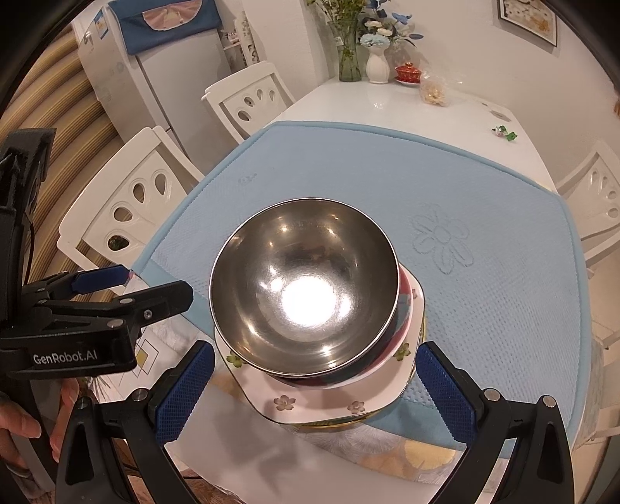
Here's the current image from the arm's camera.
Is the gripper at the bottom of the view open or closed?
It is open.
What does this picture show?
A gripper with blue pads reaches toward a shiny metal bowl stacked on other dishes on a dining table.
Taking depth into account, what's the distance between the surface at x=409, y=288 and the light blue textured mat @ x=484, y=186? Measure in cm. Round it. Use a full sentence.
The light blue textured mat @ x=484, y=186 lies at a distance from the surface at x=409, y=288 of about 31 cm.
I want to know how far the shiny steel bowl @ x=304, y=287 is from the camera. Measure in cm. Round it. Use a full sentence.
The distance from the camera to the shiny steel bowl @ x=304, y=287 is 18 cm.
Need the farther of the white tabletop @ x=387, y=100 and the light blue textured mat @ x=484, y=186 from the camera. Use a full sentence.
Comparing how far the white tabletop @ x=387, y=100 and the light blue textured mat @ x=484, y=186 are from the camera, the farther is the white tabletop.
In the actual world, the shiny steel bowl @ x=304, y=287 is how far from the surface at x=334, y=137? Measure in cm. Round it. Use a full sentence.
The surface at x=334, y=137 lies at a distance from the shiny steel bowl @ x=304, y=287 of about 38 cm.
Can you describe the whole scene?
A white table partly covered by a light blue mat stands in a room with white chairs around it. A shiny metal bowl sits on a stack of dishes, including a plate with a flower pattern, between the jaws of a gripper. Vases of flowers stand at the far end of the table, and a fridge with a blue cover on top is at the upper left.
